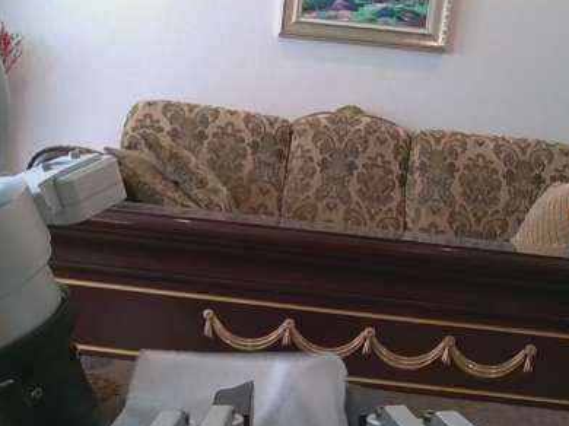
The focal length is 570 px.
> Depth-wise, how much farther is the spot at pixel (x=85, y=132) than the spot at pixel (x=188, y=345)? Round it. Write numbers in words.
Two hundred eight centimetres.
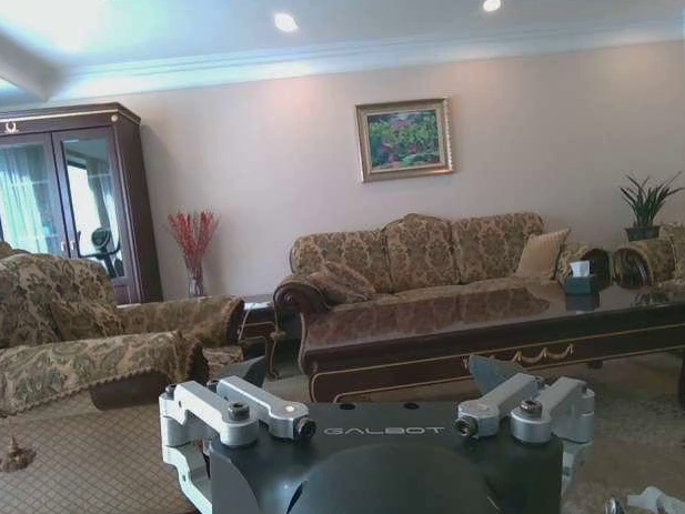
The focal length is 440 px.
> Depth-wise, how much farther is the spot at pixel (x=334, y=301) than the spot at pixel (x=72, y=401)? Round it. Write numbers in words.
One hundred sixty-three centimetres.
